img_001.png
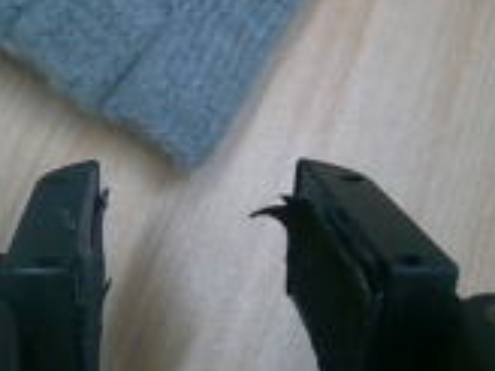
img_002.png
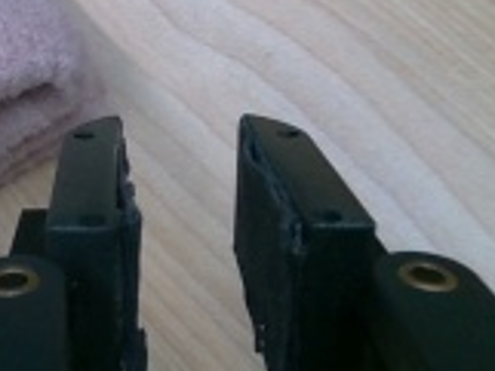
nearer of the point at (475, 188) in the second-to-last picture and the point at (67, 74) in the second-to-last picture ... point at (67, 74) in the second-to-last picture
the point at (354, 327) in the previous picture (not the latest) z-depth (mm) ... 82
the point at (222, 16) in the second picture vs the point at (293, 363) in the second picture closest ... point at (293, 363) in the second picture
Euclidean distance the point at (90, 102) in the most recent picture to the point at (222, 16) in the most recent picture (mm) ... 42
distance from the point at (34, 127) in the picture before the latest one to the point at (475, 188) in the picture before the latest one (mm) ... 104
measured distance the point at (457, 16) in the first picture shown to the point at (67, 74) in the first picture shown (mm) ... 101
